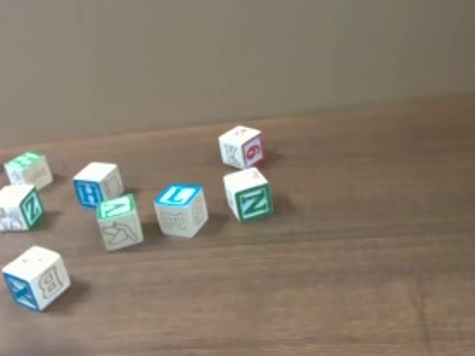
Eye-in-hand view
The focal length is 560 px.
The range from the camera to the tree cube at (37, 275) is 38.4 centimetres.
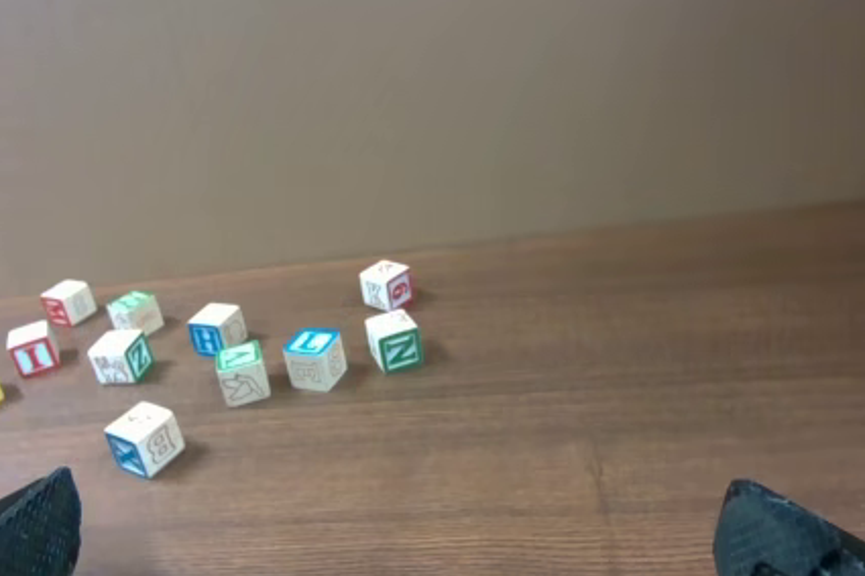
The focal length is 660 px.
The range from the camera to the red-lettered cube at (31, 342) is 51.7 centimetres.
